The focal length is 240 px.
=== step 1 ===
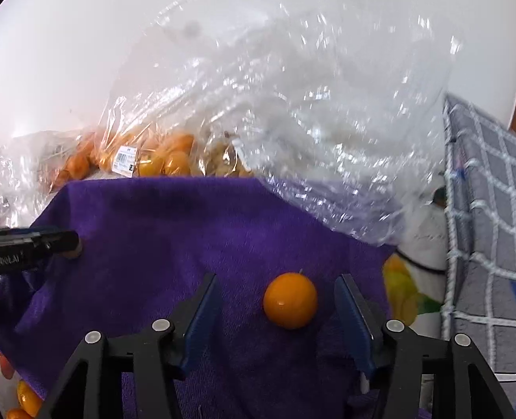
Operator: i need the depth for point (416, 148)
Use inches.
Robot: 6.0
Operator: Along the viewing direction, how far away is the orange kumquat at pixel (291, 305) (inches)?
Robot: 4.8
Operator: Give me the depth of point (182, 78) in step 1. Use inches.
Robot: 10.6
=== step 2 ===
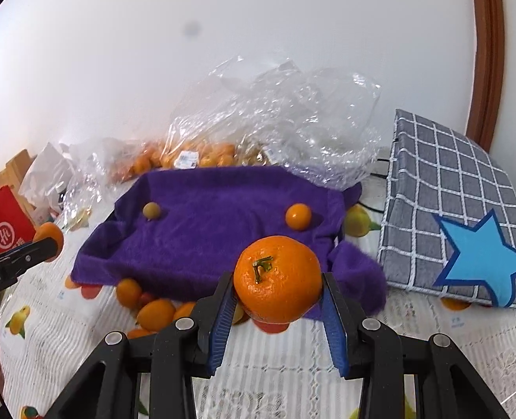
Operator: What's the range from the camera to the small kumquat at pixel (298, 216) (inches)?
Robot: 11.1
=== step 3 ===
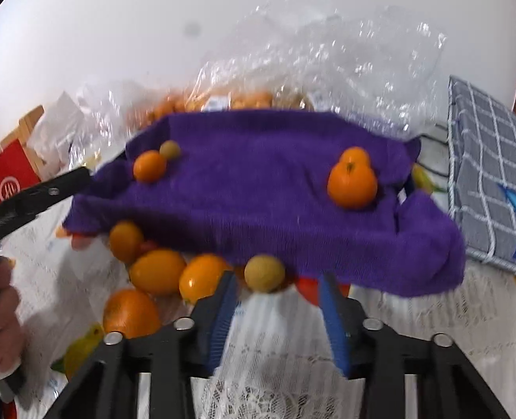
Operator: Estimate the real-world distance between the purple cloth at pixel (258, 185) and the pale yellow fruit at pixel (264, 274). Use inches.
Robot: 4.3
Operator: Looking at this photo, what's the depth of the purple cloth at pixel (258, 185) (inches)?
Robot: 9.2
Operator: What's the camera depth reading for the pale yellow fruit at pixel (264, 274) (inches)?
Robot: 5.7
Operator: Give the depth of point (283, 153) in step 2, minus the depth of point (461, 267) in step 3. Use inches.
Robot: 8.9
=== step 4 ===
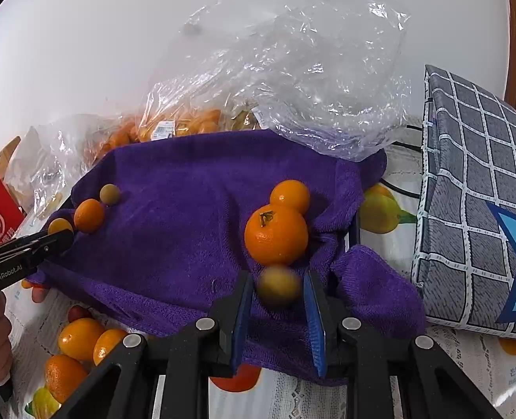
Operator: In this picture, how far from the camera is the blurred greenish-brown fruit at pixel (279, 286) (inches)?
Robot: 5.1
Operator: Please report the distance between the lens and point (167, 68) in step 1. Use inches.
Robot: 10.3
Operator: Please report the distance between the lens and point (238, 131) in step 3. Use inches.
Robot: 12.6
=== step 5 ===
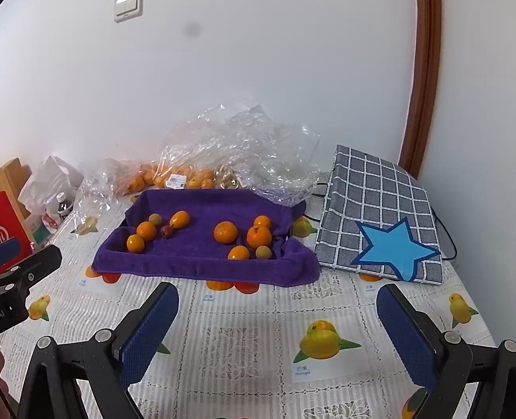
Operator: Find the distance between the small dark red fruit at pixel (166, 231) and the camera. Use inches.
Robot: 17.0
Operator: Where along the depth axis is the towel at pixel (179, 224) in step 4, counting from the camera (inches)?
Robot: 8.4
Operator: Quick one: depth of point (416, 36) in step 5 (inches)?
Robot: 16.9
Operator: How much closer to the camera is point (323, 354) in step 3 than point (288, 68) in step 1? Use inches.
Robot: 3.0
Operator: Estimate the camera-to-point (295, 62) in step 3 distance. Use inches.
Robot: 13.6
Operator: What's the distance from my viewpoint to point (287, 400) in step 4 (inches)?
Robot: 3.9
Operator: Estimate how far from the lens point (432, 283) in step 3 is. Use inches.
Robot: 5.0
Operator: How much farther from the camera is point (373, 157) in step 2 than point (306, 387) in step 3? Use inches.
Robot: 8.0
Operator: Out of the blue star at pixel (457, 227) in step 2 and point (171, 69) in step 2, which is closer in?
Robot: blue star at pixel (457, 227) in step 2
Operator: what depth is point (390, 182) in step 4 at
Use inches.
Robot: 8.4
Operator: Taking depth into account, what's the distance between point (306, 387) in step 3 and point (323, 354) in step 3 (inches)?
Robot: 0.9
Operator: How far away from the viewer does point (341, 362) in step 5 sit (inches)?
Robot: 9.5
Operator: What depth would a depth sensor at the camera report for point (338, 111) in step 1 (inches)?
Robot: 7.2
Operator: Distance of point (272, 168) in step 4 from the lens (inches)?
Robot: 9.8
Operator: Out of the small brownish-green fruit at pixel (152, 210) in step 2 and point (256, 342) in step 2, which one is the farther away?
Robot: small brownish-green fruit at pixel (152, 210) in step 2
